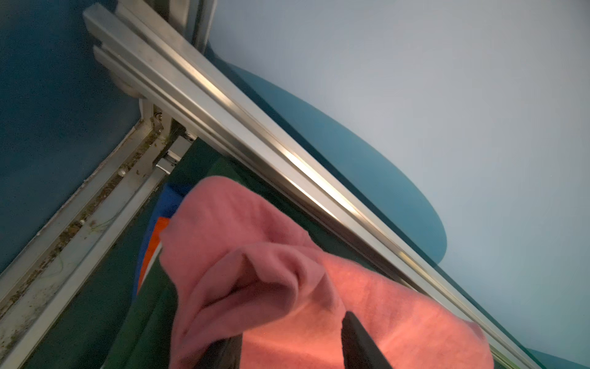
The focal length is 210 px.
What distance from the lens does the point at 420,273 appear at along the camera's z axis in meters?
0.220

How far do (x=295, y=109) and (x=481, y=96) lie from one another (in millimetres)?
108

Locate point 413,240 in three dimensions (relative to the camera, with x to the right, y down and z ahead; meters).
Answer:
(0.137, 0.051, 0.235)

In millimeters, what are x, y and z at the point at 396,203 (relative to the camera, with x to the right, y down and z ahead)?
(99, 11, 197)

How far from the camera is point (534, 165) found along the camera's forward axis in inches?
4.99

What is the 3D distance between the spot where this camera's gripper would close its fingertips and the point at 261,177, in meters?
0.088

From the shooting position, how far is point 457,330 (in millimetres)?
150

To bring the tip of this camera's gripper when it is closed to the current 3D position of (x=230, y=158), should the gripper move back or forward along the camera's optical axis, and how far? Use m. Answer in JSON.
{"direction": "forward", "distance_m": 0.054}

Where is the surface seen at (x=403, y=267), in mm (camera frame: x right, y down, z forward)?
(109, 70, 204)

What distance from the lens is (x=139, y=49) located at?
106mm

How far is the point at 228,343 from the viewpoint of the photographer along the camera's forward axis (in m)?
0.074

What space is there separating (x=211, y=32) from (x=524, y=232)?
279mm

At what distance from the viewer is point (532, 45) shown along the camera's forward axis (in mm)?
87

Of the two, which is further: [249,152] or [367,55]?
[249,152]

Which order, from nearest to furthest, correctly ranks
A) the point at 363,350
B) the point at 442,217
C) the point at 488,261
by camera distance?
1. the point at 363,350
2. the point at 442,217
3. the point at 488,261

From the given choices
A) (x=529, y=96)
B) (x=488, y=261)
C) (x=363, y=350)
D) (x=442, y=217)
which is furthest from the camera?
(x=488, y=261)

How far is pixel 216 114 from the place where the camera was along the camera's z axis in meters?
0.125

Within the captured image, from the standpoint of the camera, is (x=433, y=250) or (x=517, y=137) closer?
(x=517, y=137)

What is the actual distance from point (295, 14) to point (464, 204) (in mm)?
182

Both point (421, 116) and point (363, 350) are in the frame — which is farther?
point (421, 116)

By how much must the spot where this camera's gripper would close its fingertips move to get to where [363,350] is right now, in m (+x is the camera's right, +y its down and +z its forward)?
(0.024, -0.002, -0.026)

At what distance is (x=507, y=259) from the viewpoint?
8.23 inches

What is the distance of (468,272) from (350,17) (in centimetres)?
29.5

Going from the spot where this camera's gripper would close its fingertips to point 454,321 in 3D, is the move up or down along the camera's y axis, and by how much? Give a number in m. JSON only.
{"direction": "down", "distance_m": 0.036}

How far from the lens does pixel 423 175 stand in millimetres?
160

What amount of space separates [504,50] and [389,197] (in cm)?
12.1

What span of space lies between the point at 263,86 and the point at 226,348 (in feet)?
0.468
